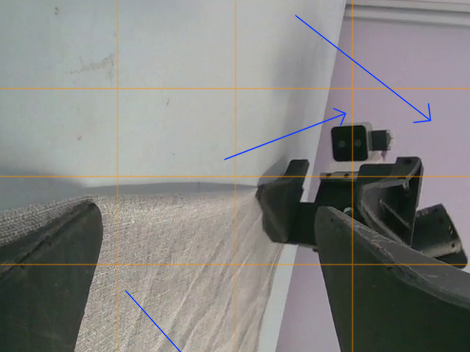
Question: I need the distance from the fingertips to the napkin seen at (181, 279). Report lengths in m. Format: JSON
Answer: {"estimate_m": 0.106}

